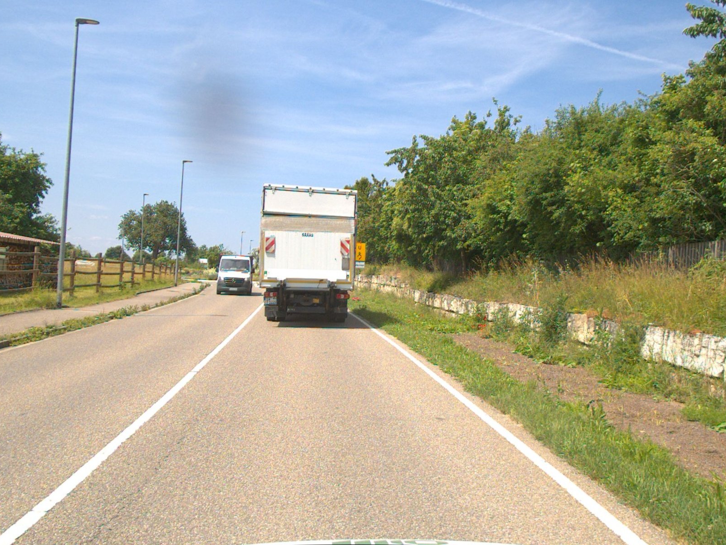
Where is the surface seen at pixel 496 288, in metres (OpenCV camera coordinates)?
(4.09, 0.45, 22.47)

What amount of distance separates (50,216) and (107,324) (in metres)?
30.3

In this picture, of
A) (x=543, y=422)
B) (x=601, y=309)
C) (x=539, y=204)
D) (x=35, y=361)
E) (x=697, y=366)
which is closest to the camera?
(x=543, y=422)

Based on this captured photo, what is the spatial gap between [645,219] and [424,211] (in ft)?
42.2

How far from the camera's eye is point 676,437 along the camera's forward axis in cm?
752

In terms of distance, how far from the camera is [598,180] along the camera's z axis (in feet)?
57.2

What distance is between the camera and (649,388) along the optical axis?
32.8ft

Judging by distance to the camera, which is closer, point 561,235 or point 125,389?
point 125,389

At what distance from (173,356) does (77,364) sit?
1.76 m

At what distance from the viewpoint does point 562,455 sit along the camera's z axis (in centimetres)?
621

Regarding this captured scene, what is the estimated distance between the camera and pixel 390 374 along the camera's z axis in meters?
11.1

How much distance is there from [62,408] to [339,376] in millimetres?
4134

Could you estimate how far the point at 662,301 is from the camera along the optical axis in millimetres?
12158

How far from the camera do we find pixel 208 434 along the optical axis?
6797 mm

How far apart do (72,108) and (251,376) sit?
13.9 meters

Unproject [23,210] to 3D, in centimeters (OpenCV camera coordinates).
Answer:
(-1969, -340, 4212)

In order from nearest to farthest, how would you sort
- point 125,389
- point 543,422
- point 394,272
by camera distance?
point 543,422 → point 125,389 → point 394,272

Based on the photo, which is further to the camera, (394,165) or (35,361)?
(394,165)

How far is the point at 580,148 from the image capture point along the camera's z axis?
63.2 feet

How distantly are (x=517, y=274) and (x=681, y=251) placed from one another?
254 inches

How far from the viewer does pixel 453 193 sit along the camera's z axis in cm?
2762

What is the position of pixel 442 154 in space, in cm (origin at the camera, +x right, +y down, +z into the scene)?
(322, -455, 2965)

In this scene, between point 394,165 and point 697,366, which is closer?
point 697,366
